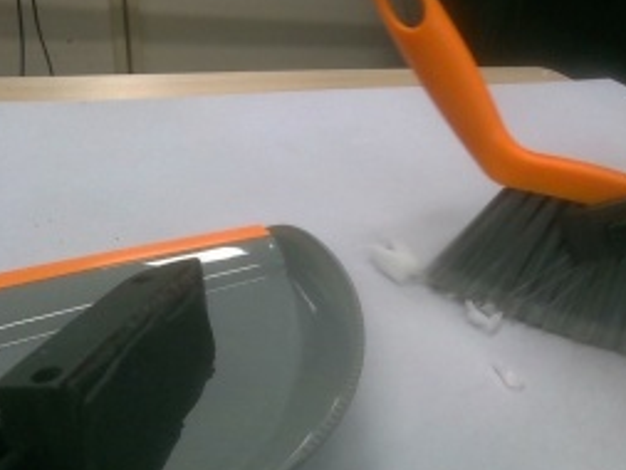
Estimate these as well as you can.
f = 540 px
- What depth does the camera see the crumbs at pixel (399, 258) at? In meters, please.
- 0.278 m
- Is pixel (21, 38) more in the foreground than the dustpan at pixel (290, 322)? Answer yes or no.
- no
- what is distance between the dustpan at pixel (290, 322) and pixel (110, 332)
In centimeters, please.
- 16.5 cm
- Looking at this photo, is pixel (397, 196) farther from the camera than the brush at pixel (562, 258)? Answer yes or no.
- yes
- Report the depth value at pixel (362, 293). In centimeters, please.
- 25.3 cm
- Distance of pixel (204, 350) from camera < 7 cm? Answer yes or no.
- no
